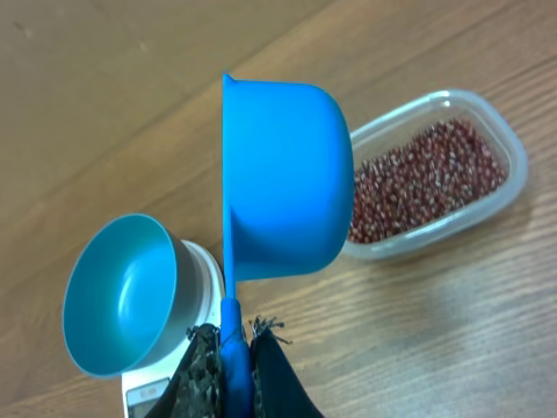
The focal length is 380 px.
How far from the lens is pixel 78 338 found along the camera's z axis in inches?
15.44

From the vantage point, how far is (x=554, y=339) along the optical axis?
11.65 inches

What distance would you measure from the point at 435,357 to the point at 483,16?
1.169 ft

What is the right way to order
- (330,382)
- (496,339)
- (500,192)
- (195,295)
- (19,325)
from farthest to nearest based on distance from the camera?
(19,325) > (195,295) > (330,382) > (496,339) > (500,192)

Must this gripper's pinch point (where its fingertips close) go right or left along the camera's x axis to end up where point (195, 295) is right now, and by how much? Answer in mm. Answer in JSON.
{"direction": "left", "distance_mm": 76}

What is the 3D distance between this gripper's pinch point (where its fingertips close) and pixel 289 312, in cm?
30.9

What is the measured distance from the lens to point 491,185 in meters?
0.309

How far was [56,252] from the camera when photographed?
621mm

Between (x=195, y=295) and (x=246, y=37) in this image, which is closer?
(x=195, y=295)

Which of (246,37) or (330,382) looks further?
(246,37)

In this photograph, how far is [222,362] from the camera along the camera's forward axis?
0.232 ft

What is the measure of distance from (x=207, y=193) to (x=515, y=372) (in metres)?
0.376

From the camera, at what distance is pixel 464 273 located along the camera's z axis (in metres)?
0.338

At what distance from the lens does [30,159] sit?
631 millimetres

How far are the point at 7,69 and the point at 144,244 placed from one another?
329 millimetres

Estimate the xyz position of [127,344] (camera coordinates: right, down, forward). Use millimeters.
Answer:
(-175, 156, 420)

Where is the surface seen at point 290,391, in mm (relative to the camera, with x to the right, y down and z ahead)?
(2, 30, 62)

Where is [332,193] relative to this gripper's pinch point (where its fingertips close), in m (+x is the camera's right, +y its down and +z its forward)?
(0.024, -0.039, 0.021)

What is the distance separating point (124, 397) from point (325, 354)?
24.2cm

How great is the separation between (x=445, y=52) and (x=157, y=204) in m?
0.416

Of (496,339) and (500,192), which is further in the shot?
(496,339)

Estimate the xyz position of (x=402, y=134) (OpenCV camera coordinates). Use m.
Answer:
(0.113, -0.069, 0.358)

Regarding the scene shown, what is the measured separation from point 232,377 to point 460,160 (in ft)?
1.038

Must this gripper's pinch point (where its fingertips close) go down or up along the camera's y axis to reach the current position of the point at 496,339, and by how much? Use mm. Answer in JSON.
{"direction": "down", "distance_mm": 68}

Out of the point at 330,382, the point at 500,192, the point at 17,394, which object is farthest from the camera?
the point at 17,394

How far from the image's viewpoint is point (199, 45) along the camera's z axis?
540mm

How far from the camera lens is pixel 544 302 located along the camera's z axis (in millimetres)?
307
